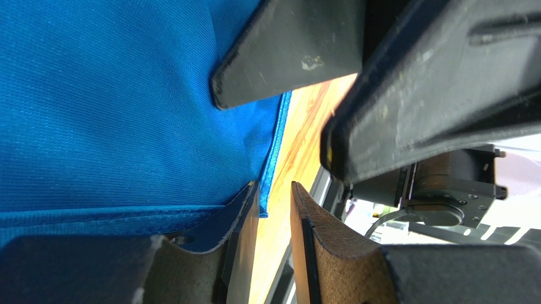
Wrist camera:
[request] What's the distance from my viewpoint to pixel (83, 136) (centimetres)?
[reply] 6.8 centimetres
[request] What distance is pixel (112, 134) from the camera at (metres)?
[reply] 0.074 metres
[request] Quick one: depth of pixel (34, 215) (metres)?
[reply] 0.062 metres
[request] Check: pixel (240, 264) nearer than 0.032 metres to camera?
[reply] no
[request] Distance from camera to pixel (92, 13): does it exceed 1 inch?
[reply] yes
